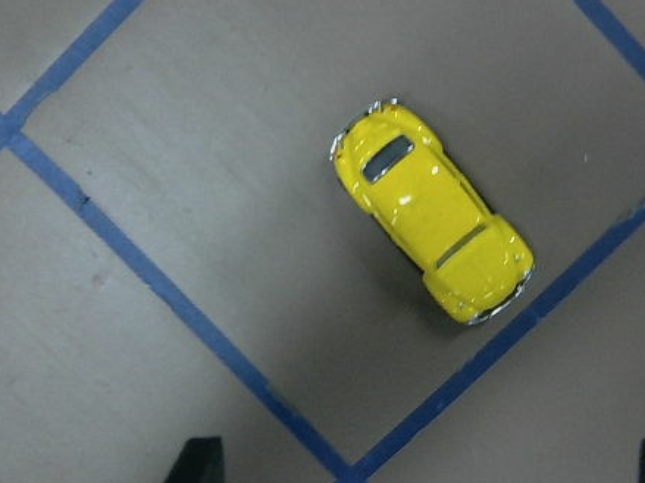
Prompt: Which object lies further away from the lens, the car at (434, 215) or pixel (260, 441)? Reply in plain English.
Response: Pixel (260, 441) sits farther back.

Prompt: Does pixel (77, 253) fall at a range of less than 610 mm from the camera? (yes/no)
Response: yes

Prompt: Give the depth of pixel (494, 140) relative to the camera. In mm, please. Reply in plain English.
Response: 325 mm.

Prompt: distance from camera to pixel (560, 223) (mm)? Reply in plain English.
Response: The depth is 328 mm.

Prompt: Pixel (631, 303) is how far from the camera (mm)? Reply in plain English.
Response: 331 mm from the camera.

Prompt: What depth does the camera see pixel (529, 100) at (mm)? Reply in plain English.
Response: Roughly 321 mm.

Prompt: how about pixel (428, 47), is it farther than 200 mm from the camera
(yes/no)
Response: yes

